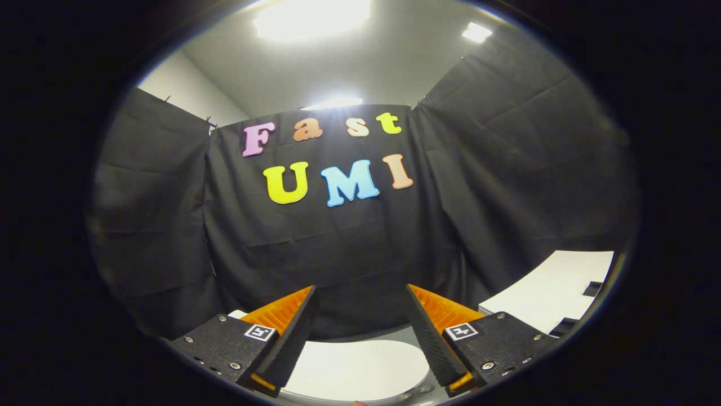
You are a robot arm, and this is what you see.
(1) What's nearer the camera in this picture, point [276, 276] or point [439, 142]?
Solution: point [276, 276]
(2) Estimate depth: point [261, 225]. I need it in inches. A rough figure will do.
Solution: 40
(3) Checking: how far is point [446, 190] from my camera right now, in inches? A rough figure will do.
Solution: 44
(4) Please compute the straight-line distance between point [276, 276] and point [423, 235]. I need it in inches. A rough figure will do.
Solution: 41
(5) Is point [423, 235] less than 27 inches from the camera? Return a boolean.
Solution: false
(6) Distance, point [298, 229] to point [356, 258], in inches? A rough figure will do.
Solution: 17
